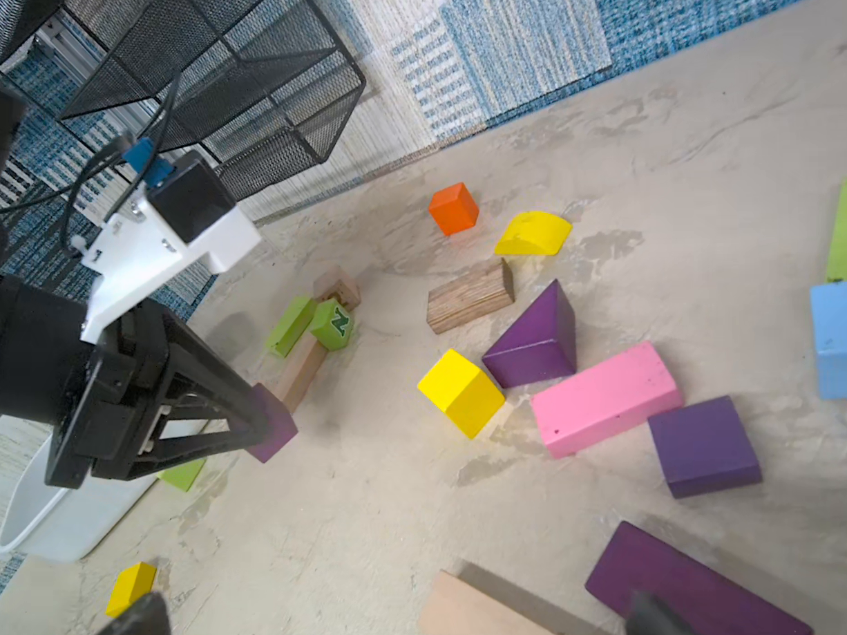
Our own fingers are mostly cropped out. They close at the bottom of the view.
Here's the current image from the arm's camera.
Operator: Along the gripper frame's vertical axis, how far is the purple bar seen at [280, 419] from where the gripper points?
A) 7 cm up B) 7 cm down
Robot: B
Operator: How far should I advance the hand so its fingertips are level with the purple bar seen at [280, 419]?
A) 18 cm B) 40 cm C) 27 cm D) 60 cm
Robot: A
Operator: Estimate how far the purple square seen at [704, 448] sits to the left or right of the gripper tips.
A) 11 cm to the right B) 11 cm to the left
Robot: A
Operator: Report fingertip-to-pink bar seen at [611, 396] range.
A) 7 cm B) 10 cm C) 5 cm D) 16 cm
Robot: D
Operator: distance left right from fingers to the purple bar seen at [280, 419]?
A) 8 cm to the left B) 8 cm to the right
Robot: A
